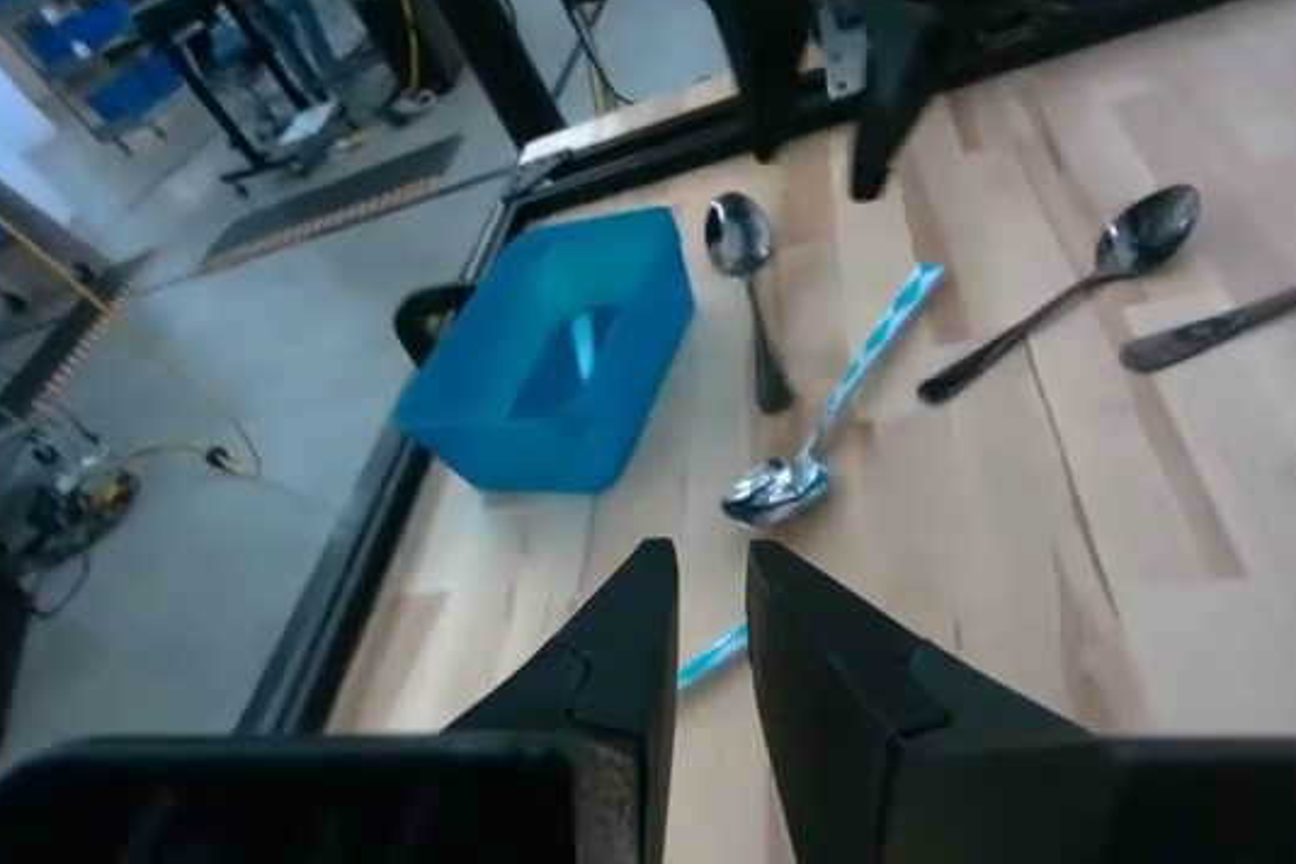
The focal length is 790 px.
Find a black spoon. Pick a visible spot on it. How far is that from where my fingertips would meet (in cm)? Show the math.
Where the fingertips would meet: at (713, 572), depth: about 11.0 cm
Black spoon: at (1149, 231), depth: about 38.5 cm
Forward = object depth - fingertip depth = 38.5 - 11.0 = 27.5 cm
Right of the fingertips: about 24.1 cm
Down from the fingertips: about -11.9 cm
Distance = sqrt(forward^2 + right^2 + down^2) = sqrt(27.5^2 + 24.1^2 + (-11.9)^2) = 38.5 cm
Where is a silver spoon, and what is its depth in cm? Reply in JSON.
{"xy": [739, 234], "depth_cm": 51.8}
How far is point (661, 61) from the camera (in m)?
3.207
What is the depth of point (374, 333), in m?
2.606
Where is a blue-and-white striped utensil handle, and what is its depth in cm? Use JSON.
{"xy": [928, 273], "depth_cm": 43.9}
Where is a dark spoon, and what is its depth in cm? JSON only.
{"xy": [1171, 345], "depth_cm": 35.2}
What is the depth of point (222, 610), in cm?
192.3
